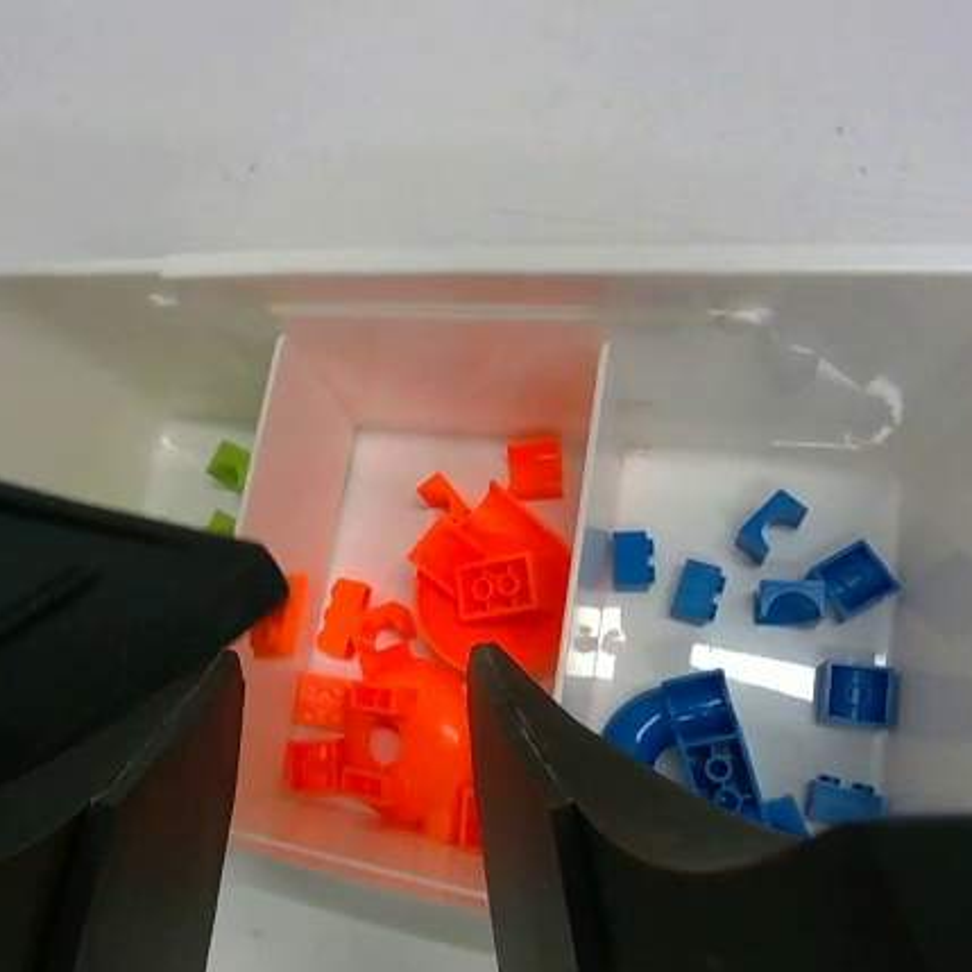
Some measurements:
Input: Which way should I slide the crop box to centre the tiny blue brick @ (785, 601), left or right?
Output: right
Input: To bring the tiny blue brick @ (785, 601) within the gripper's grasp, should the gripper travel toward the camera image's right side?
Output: yes
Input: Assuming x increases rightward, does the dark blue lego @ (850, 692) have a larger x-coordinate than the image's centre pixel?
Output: yes
